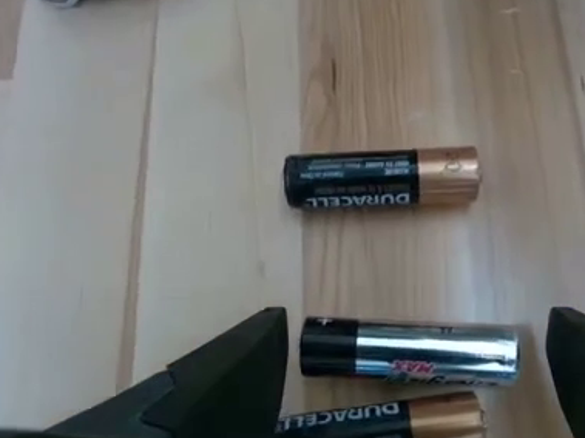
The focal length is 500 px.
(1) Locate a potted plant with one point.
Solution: I can't see the potted plant here.
